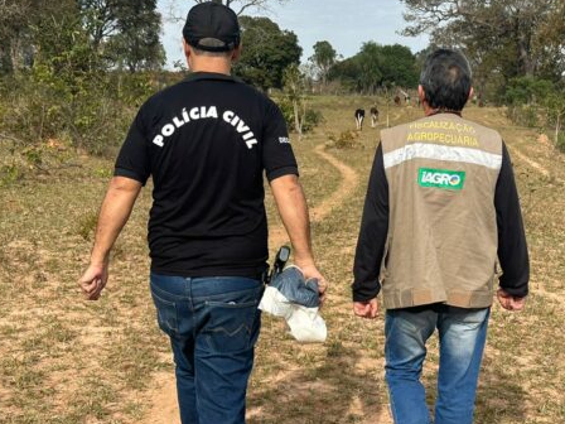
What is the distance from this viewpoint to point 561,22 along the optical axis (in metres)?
26.6

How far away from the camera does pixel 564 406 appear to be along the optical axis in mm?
4160

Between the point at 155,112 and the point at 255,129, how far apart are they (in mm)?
352

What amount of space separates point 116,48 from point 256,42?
23.1m

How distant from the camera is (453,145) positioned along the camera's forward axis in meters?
2.60

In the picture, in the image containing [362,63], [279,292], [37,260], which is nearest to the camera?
[279,292]

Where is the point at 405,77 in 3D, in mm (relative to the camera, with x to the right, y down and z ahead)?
(10356, -11323, 57429)

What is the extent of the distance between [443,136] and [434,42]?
45411 millimetres

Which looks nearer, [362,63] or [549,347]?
[549,347]

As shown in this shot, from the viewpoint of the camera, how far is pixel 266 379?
181 inches

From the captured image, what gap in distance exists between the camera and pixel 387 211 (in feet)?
8.88

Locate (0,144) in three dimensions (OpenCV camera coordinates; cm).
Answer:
(-590, -143, 1505)

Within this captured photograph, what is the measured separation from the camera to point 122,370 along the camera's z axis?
15.5ft

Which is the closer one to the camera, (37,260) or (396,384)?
(396,384)

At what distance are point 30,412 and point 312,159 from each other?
15.0 m

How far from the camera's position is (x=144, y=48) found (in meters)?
51.7

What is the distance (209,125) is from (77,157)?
13.9 m

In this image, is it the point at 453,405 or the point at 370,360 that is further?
the point at 370,360

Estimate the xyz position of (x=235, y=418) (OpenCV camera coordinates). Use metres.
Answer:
(-0.17, 0.75, 2.56)

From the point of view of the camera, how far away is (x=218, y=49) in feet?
8.11

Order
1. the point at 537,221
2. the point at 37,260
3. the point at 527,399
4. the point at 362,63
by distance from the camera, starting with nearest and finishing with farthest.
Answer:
the point at 527,399, the point at 37,260, the point at 537,221, the point at 362,63

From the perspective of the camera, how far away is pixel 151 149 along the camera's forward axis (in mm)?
2496

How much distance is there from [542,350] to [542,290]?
1.74m
